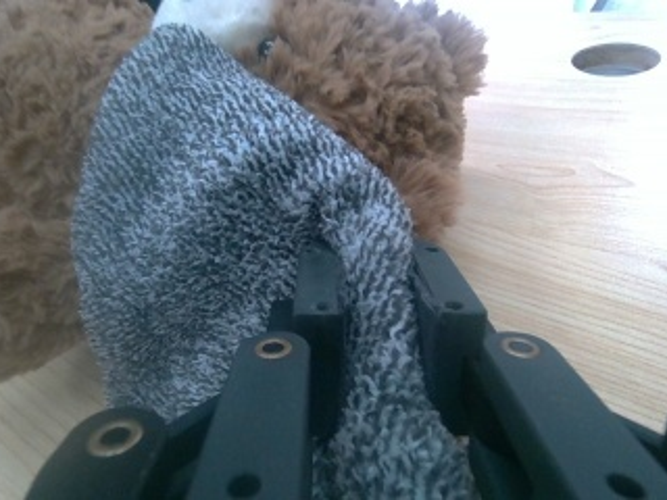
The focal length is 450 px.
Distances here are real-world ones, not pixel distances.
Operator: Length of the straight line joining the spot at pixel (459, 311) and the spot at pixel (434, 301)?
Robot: The distance is about 0.5 cm.
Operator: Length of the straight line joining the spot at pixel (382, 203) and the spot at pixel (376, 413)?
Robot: The distance is about 4.4 cm.
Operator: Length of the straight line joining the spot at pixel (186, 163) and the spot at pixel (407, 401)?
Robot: The distance is about 6.9 cm.
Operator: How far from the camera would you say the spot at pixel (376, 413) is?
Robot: Looks like 7.6 cm.
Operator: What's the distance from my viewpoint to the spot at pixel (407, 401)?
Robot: The camera is 7.7 cm from the spot at pixel (407, 401).
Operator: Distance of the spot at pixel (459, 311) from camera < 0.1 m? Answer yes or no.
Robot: yes
